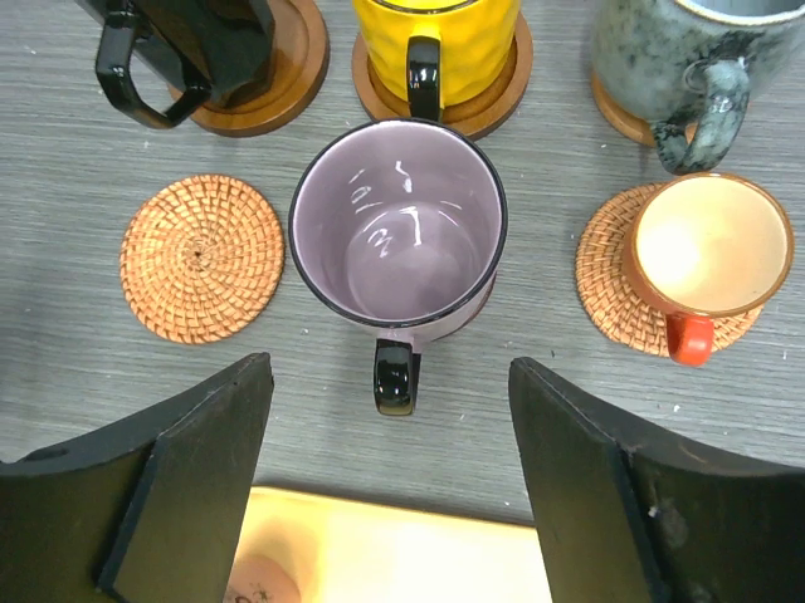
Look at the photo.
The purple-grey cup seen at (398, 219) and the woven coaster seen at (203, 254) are twelve centimetres apart.
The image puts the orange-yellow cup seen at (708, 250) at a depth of twenty-one centimetres.
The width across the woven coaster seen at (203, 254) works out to eleven centimetres.
